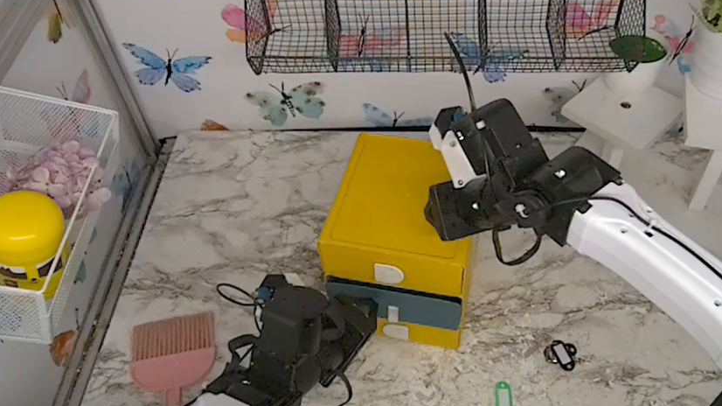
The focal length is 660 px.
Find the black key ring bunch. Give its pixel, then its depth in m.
(561, 353), 0.963 m
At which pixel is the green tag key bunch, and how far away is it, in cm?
(504, 393), 92.8 cm
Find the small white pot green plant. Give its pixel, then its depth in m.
(637, 57), 1.041 m
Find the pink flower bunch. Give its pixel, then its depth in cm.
(65, 172), 70.1 cm
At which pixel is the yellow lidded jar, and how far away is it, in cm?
(22, 232), 64.6 cm
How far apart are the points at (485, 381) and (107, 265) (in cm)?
67.1
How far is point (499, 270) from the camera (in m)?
1.062
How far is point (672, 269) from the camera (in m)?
0.534
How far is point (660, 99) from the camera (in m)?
1.072
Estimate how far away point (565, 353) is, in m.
0.962
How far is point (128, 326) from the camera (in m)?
0.993
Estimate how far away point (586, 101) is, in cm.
108.6
